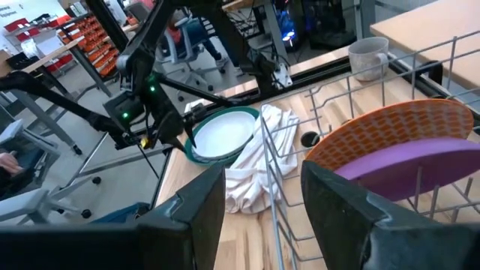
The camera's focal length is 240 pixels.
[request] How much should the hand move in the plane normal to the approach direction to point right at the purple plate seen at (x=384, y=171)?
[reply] 13.2cm to the right; 6.2cm down
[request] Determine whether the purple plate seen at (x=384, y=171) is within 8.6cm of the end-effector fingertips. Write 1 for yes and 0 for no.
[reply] 0
